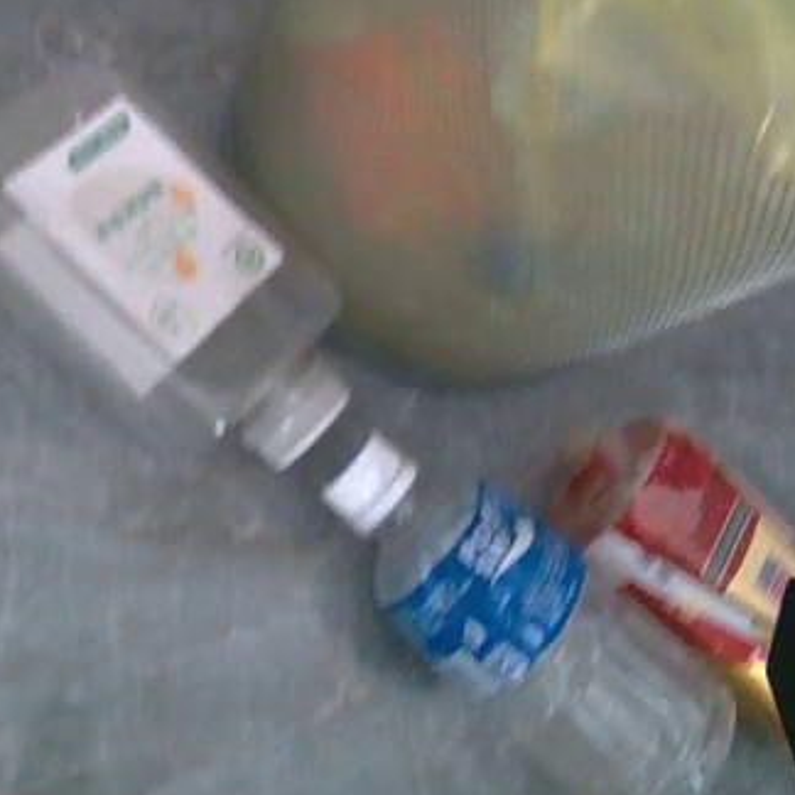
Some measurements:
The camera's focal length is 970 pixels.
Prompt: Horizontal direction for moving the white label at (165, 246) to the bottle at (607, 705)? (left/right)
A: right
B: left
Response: A: right

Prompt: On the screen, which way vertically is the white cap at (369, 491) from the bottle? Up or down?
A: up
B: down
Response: A: up

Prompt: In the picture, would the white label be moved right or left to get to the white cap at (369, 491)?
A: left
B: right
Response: B: right

